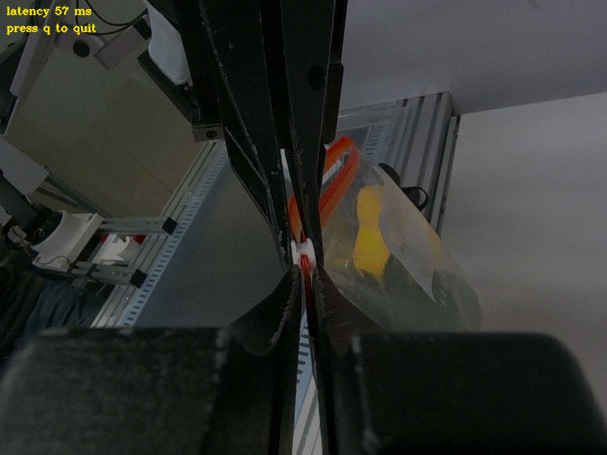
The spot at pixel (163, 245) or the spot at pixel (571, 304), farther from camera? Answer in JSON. {"result": "spot at pixel (163, 245)"}
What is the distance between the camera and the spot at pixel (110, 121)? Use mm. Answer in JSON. {"result_mm": 1425}
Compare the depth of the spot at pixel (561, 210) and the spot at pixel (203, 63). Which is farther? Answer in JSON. {"result": "spot at pixel (561, 210)"}
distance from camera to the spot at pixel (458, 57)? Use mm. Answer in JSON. {"result_mm": 549}
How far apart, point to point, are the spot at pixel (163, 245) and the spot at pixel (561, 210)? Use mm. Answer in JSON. {"result_mm": 653}
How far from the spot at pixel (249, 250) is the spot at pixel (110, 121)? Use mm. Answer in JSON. {"result_mm": 1122}
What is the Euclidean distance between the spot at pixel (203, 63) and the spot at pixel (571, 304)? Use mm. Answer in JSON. {"result_mm": 399}
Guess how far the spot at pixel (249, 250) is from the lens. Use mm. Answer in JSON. {"result_mm": 610}
